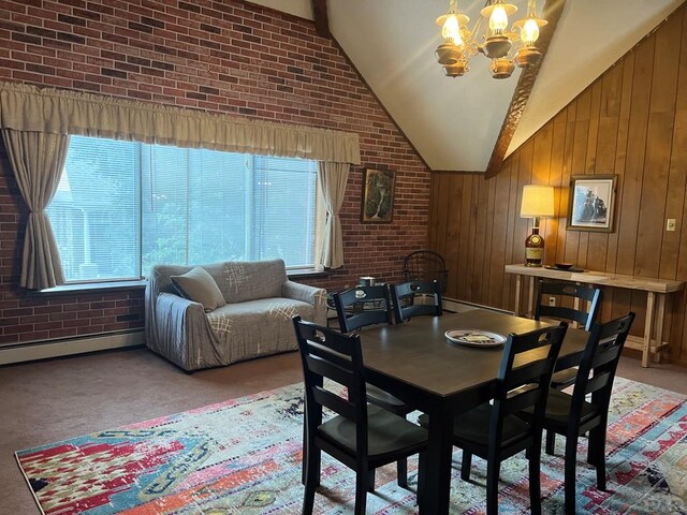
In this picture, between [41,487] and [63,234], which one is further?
[63,234]

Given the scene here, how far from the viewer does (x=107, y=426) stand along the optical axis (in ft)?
10.2

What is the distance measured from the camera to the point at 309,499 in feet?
7.43

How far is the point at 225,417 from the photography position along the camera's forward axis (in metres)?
3.29

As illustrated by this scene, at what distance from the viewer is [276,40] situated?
17.0ft

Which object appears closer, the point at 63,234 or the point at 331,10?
the point at 63,234

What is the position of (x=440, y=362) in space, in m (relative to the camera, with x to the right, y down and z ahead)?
(0.41, 0.45, 2.28)

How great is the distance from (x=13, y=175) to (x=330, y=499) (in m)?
3.27

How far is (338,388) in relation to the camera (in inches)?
150

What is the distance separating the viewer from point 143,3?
4.32 meters

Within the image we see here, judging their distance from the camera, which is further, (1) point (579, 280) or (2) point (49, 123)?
(1) point (579, 280)

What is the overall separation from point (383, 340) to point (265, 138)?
311 centimetres

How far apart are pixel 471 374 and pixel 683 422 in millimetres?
2232

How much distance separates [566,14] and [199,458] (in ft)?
13.6

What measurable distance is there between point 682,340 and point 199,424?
4.13 m

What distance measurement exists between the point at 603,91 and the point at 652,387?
2773 millimetres

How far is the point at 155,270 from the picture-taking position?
174 inches

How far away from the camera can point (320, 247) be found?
5863 millimetres

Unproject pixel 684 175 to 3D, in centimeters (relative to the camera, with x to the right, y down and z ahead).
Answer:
(295, -71, 461)

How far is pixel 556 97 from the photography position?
17.0ft

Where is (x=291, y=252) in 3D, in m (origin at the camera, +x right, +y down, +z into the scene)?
(-0.56, -0.05, 5.74)

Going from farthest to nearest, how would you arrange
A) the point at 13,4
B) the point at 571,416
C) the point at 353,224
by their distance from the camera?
the point at 353,224 > the point at 13,4 > the point at 571,416

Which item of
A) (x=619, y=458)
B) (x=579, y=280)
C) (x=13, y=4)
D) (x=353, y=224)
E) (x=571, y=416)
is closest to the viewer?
(x=571, y=416)
